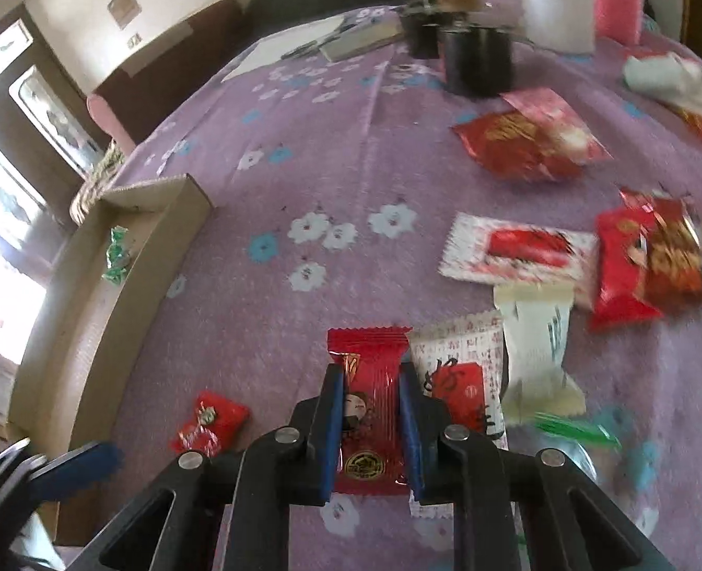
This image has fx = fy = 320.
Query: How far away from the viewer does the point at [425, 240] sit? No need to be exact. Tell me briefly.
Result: The camera sees the point at [425, 240] at a depth of 15 centimetres.
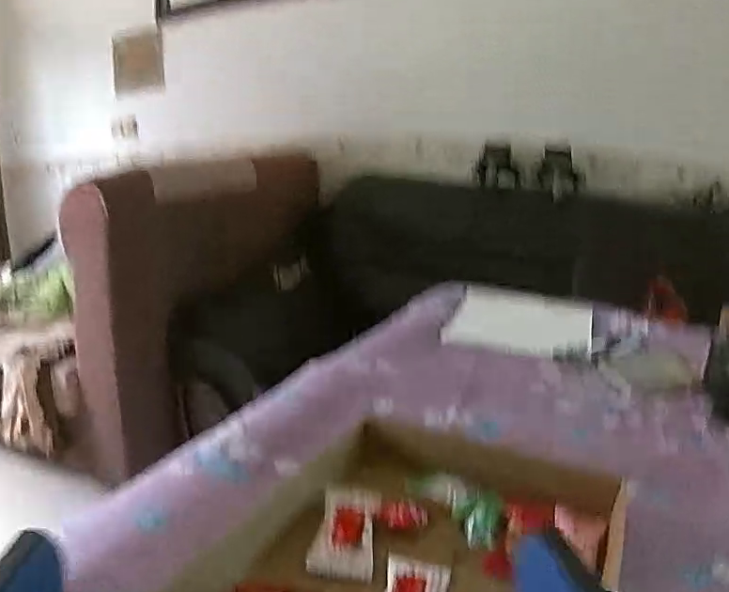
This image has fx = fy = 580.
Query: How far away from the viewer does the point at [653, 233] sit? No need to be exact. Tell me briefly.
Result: The camera sees the point at [653, 233] at a depth of 149 centimetres.
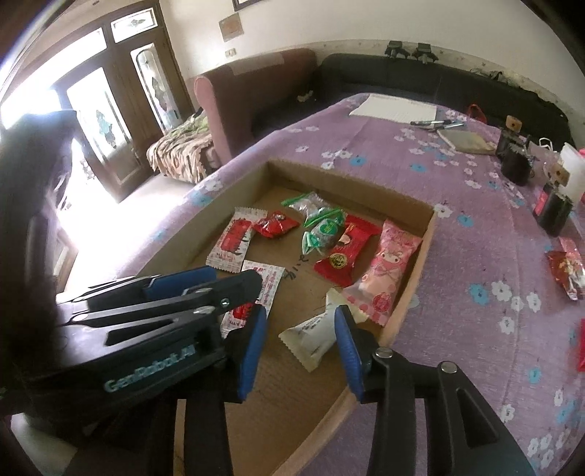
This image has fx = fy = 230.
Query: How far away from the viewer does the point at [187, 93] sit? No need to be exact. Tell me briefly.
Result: The camera sees the point at [187, 93] at a depth of 226 centimetres.
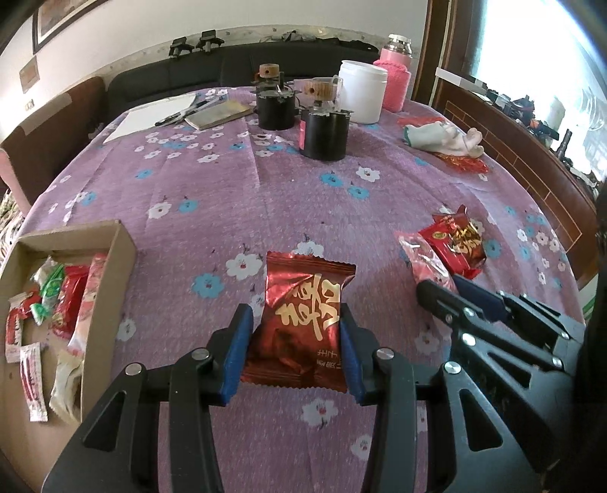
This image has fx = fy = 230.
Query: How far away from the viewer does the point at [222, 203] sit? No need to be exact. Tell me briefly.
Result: The camera sees the point at [222, 203] at a depth of 21 centimetres.
